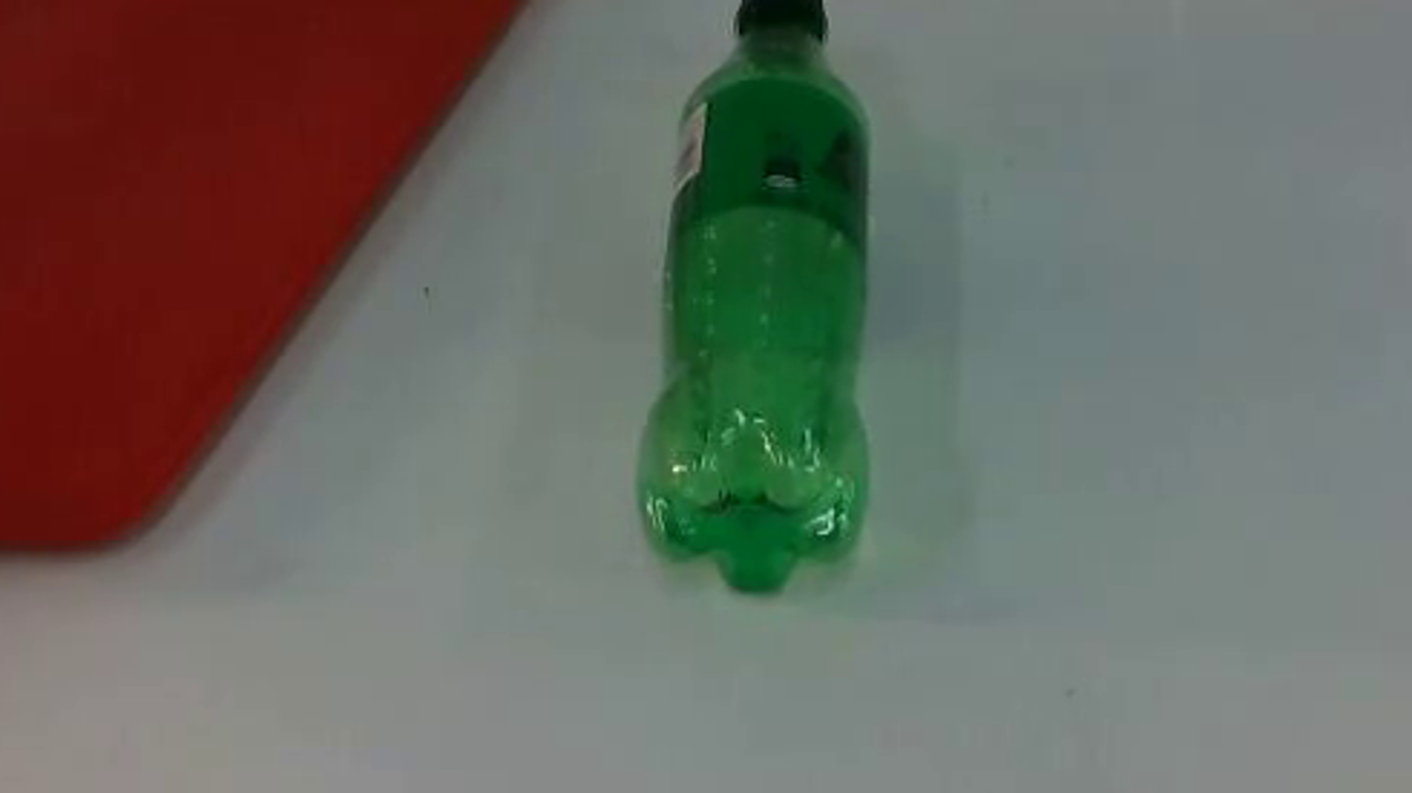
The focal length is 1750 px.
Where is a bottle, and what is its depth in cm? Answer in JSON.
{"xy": [757, 446], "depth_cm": 45.0}
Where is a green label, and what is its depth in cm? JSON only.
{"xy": [780, 145], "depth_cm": 51.3}
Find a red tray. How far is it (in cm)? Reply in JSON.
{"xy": [182, 10], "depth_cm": 65.5}
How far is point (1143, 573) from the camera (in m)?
0.49
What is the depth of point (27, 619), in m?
0.48
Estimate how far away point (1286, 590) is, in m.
0.48
